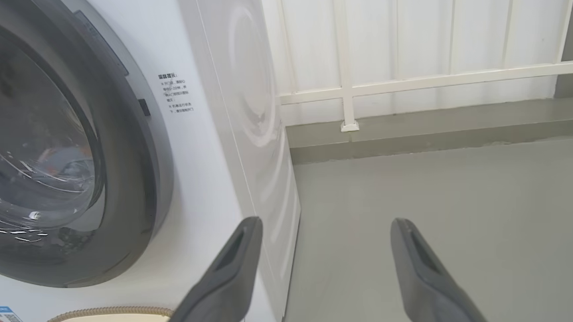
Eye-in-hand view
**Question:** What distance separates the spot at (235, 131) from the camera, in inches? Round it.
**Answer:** 20

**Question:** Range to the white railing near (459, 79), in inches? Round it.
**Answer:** 51

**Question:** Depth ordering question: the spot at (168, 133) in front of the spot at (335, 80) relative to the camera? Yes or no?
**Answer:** yes

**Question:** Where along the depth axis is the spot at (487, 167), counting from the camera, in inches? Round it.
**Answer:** 42

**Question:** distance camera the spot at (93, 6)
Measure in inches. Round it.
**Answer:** 16

